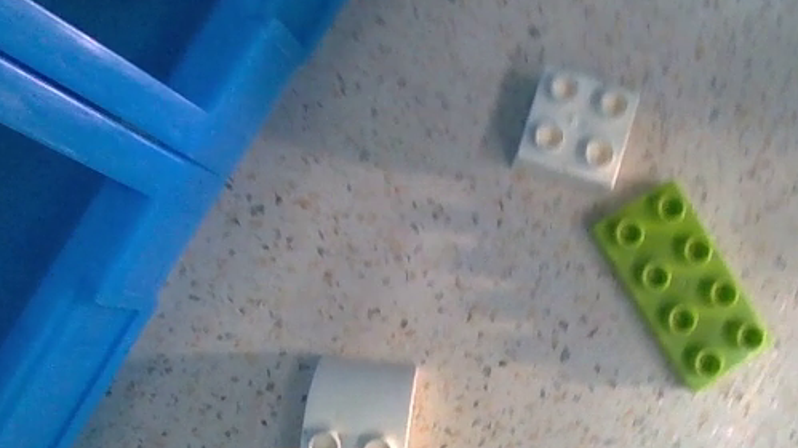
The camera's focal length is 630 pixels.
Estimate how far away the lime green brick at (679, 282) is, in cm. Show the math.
Real span ≈ 6.1 cm
Opposite edges: (631, 203), (730, 367)
Span in pixels = √((730 - 631)² + (367 - 203)²) = 192 px
Distance from the camera = focal length · real span / span in pixels = 630 · 6.1 / 192 = 20.0 cm
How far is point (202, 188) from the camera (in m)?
0.17
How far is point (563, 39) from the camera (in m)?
0.21
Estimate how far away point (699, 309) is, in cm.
20.0
